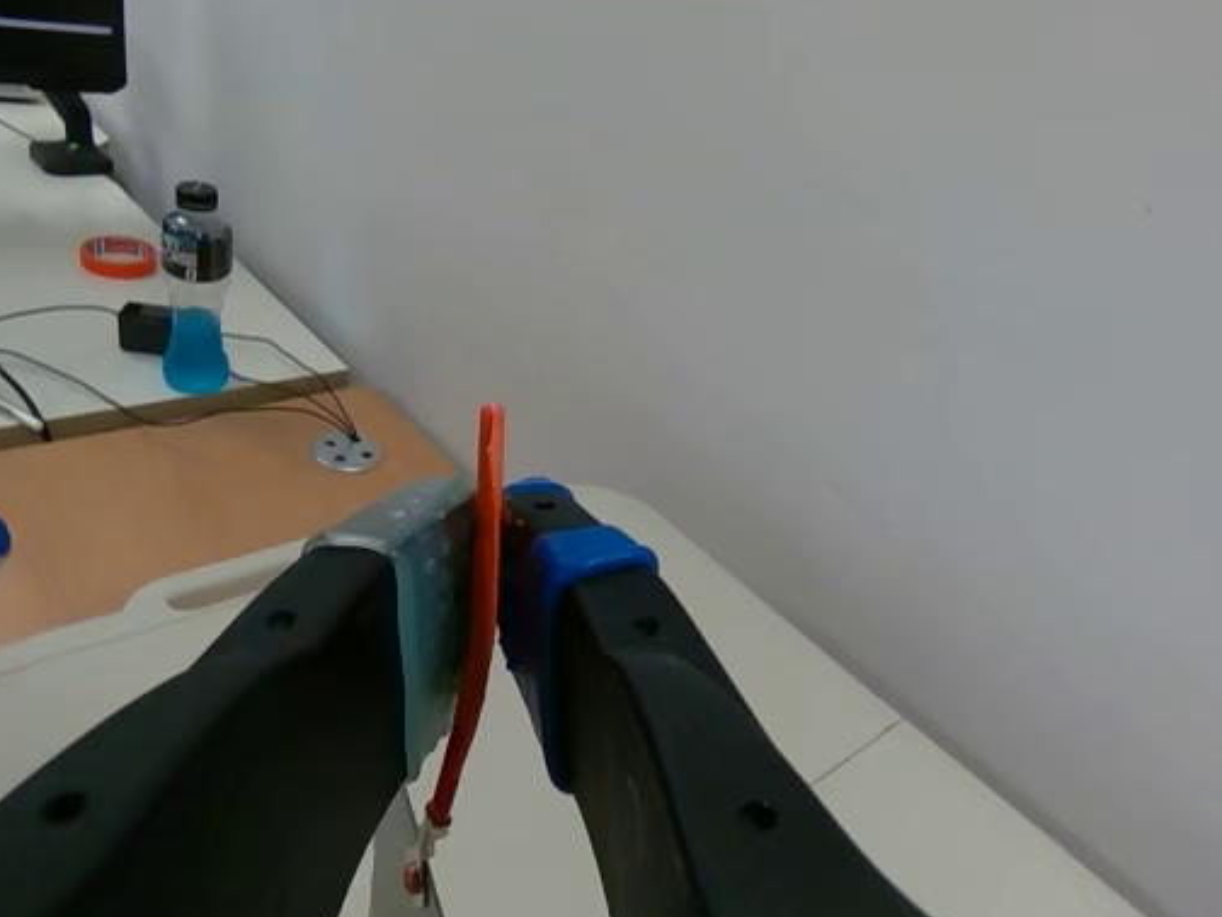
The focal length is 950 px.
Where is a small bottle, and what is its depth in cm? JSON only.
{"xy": [195, 234], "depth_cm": 93.5}
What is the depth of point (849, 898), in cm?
5.8
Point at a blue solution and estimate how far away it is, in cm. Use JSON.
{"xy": [195, 352], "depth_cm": 102.5}
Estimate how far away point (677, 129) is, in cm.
73.1
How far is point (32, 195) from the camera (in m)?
1.34
